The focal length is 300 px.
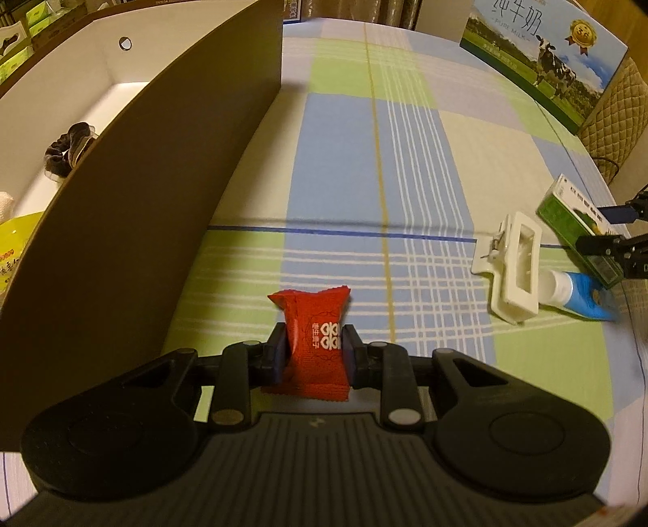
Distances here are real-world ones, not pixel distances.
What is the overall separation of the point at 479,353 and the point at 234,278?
6.49 inches

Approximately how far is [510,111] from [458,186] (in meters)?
0.214

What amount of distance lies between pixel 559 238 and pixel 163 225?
0.319m

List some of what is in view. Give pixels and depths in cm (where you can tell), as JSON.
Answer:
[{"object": "yellow packet", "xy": [15, 251]}, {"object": "brown box", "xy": [134, 219], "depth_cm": 10.9}, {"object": "checked table", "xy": [364, 161], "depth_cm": 23.7}]

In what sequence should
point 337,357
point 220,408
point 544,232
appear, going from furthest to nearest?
point 544,232 → point 337,357 → point 220,408

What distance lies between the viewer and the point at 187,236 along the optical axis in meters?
0.168

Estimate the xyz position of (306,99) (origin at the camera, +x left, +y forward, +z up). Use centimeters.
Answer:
(1.0, 27.4, 15.8)

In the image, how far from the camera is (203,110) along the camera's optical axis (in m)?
0.142

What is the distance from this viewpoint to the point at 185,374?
7.3cm

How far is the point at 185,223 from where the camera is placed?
0.526ft

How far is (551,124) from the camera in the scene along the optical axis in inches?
12.70

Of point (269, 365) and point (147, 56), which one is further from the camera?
point (147, 56)

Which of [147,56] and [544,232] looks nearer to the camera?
[544,232]

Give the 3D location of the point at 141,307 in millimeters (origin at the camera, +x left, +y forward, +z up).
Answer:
(85, 127, -24)

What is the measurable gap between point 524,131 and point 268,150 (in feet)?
1.050

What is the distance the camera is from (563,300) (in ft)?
0.551

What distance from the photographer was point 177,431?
0.051 metres

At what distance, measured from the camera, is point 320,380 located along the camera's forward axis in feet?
0.429
